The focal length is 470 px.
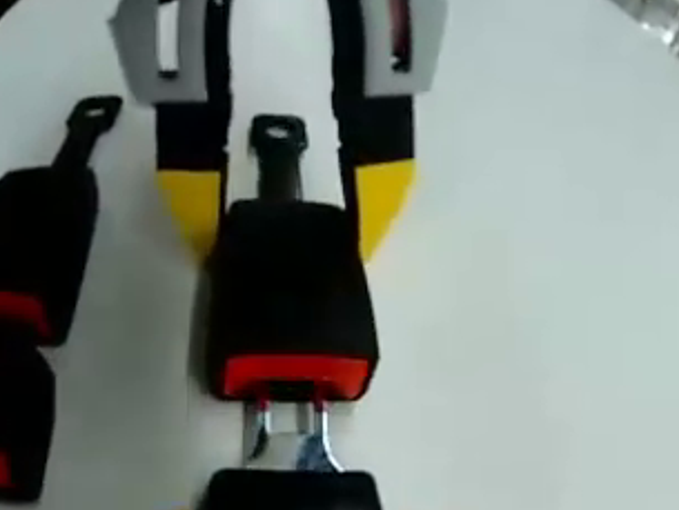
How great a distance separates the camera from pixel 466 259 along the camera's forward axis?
0.21m

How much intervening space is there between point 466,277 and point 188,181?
0.12m

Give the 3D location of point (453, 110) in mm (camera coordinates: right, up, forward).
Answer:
(77, 97, 299)

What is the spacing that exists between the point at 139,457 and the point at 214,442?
25mm

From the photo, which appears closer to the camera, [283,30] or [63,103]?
[63,103]

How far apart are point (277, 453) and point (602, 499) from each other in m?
0.13

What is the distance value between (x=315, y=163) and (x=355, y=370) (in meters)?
0.13

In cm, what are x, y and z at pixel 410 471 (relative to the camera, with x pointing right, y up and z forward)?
(2.5, -7.1, 14.4)

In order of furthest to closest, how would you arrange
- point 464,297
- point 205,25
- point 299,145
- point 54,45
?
1. point 54,45
2. point 299,145
3. point 464,297
4. point 205,25

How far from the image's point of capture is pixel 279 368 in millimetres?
130

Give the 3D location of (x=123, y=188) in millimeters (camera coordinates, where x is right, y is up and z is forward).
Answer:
(-96, 33, 197)

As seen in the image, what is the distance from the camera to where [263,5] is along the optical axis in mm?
361

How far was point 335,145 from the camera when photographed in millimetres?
244

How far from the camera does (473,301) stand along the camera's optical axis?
196 millimetres

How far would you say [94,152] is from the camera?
0.685ft

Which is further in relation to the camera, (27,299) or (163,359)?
(163,359)

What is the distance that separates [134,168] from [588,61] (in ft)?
1.73

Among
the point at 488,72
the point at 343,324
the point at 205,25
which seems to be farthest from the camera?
the point at 488,72

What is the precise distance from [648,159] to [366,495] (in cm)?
39.5

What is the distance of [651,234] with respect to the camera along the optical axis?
0.27 metres

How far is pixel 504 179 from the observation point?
0.26m

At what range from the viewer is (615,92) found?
17.32 inches
